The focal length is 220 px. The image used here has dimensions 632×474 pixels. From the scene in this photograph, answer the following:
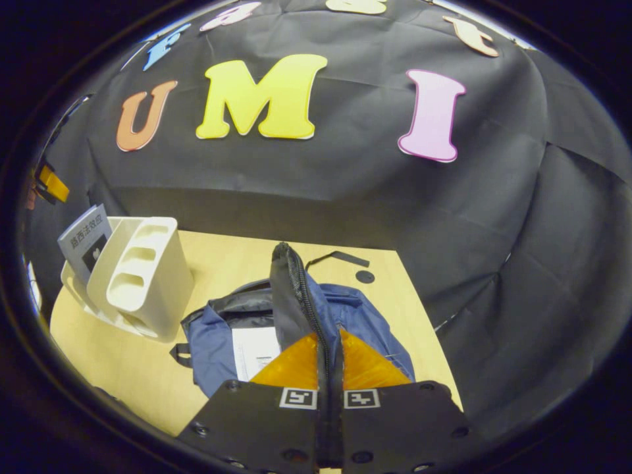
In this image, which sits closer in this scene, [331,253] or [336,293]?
[336,293]

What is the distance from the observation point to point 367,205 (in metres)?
0.60

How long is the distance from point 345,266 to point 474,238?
0.45 metres

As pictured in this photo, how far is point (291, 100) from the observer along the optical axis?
458 millimetres

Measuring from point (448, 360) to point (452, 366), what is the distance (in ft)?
0.14

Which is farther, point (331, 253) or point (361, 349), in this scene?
point (331, 253)

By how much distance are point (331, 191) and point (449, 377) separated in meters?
0.59

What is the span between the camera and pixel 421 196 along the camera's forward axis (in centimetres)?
55.5

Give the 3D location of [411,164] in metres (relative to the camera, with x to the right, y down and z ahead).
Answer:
(0.243, -0.220, 0.502)

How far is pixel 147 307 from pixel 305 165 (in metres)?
0.52

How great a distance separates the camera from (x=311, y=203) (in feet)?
1.99

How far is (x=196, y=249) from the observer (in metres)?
0.64

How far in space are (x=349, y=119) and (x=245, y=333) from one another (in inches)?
23.32

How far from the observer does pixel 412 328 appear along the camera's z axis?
0.43m

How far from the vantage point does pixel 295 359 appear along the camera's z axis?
97 mm

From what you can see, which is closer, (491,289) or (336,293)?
(336,293)

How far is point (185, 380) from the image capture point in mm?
262

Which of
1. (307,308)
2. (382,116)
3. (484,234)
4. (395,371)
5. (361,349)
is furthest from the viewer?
(484,234)

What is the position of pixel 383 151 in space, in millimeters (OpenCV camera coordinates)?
(166, -252, 495)

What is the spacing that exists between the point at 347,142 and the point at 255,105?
27.9 cm

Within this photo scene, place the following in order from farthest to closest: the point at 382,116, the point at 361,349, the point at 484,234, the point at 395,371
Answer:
1. the point at 484,234
2. the point at 382,116
3. the point at 361,349
4. the point at 395,371

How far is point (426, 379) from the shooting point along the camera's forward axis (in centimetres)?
29.5

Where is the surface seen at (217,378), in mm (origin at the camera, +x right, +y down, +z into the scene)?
(-174, 263, 261)
